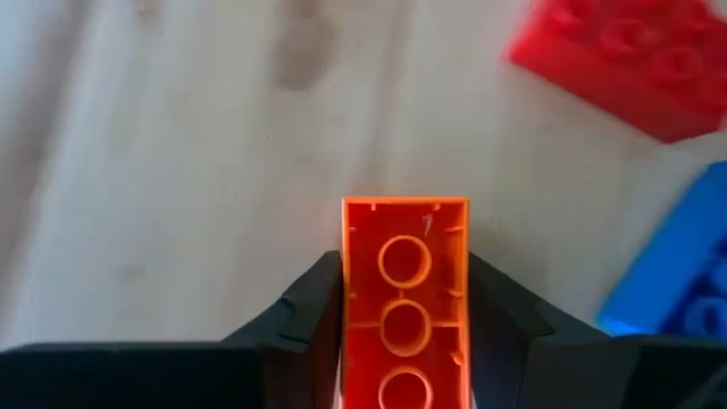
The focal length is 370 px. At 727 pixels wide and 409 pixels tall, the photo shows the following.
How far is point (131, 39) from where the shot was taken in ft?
0.37

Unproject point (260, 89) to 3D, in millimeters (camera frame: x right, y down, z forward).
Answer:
(-33, -37, 115)

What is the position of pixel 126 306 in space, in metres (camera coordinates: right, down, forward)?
(-0.070, 0.029, 0.107)

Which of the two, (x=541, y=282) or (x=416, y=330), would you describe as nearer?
(x=416, y=330)

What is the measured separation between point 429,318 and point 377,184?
0.04 meters

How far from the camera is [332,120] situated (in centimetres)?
11.6

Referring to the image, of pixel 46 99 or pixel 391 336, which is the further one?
pixel 46 99

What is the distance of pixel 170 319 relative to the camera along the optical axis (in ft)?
0.35

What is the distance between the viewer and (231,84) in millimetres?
114

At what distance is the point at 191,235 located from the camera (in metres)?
0.11

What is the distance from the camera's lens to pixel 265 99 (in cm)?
11.5

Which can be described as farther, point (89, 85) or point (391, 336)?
point (89, 85)

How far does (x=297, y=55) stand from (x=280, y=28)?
10 millimetres

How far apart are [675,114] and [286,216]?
116mm

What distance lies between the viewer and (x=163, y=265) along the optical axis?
0.356ft

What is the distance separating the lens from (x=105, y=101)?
11.0 centimetres

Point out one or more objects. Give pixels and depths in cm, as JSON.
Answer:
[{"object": "orange brick", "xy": [406, 297], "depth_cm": 8.8}]
